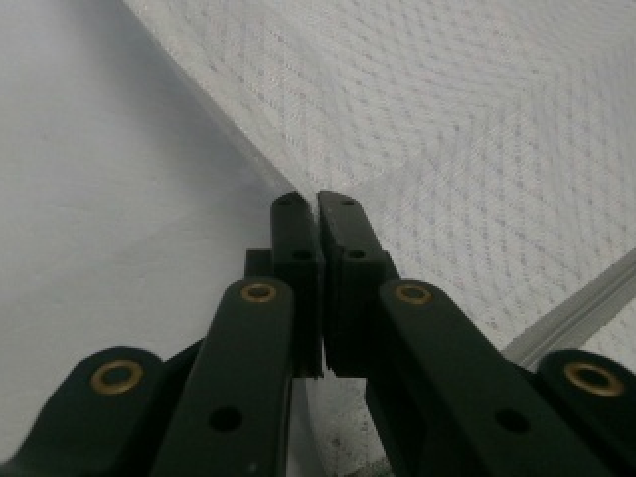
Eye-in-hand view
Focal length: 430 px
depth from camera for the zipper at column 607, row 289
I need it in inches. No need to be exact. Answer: 5 in
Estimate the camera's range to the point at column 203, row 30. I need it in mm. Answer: 126 mm
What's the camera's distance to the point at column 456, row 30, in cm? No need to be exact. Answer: 17 cm
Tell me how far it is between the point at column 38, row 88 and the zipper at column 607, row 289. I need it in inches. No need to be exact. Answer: 7 in
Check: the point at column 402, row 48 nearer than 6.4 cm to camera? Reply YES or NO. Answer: NO
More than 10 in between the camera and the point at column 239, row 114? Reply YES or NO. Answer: NO
